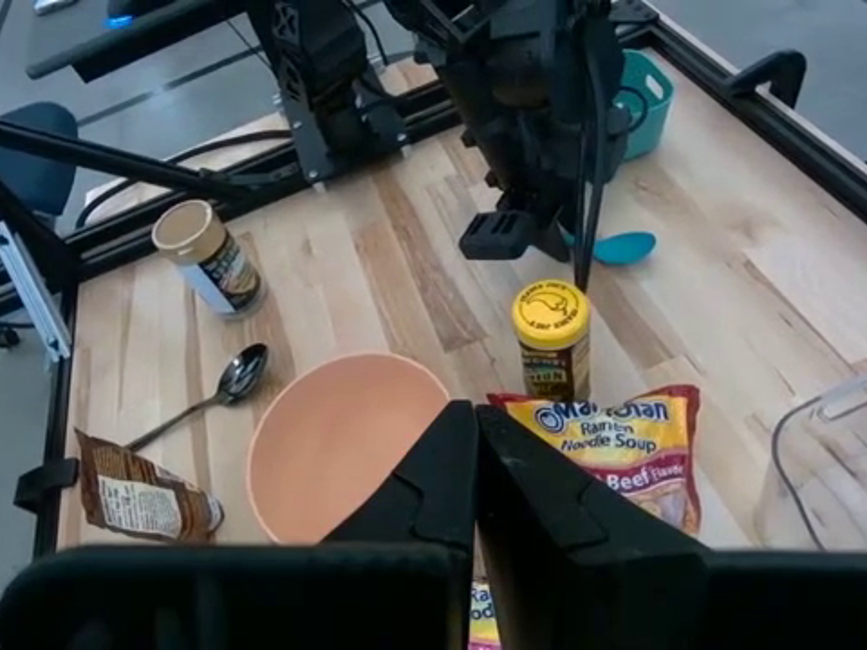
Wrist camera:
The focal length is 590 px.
Does the left side of the frame lie nearer to the ramen soup packet seen at 627,441 than the right side does?
[a] no [b] yes
[a] no
If a marble started at the ramen soup packet seen at 627,441 and rolled straight toward the left edge of the photo, would it cross the photo's centre line?
[a] yes [b] no
[a] yes
